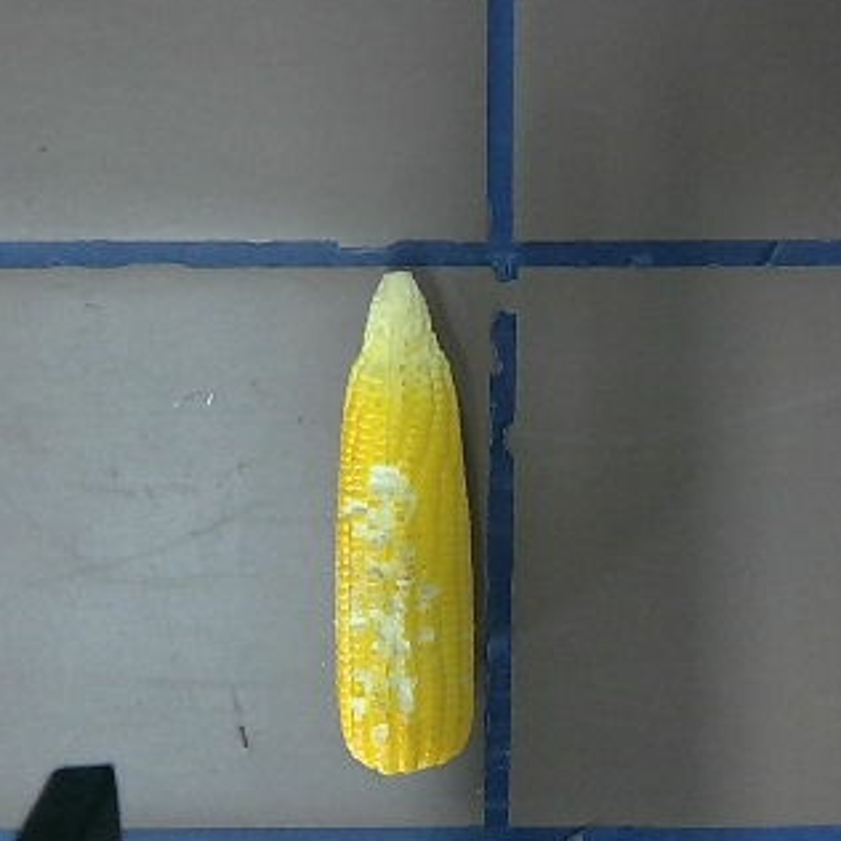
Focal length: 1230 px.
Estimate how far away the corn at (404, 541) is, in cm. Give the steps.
Actual span ≈ 18.2 cm
Edges: (404, 272), (404, 770)
Apparent span = 770 - 272 = 498 px
Distance from the camera = focal length · actual span / apparent span = 1230 · 18.2 / 498 = 45.0 cm
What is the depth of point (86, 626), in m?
0.490
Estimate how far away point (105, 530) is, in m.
0.485
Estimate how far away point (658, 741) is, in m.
0.499
